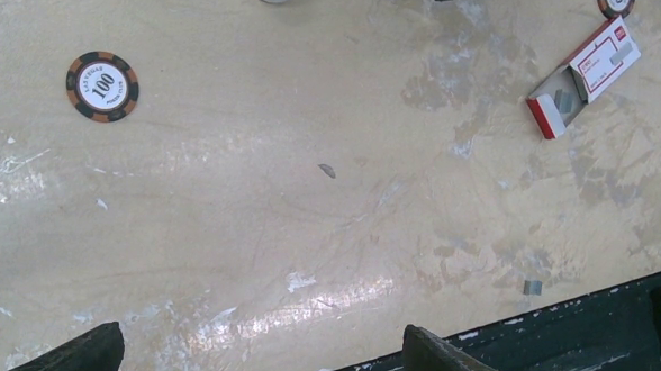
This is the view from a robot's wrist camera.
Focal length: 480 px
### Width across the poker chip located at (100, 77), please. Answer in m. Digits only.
0.040

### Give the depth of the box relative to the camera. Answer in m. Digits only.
0.386

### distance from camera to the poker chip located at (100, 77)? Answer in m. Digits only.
0.279

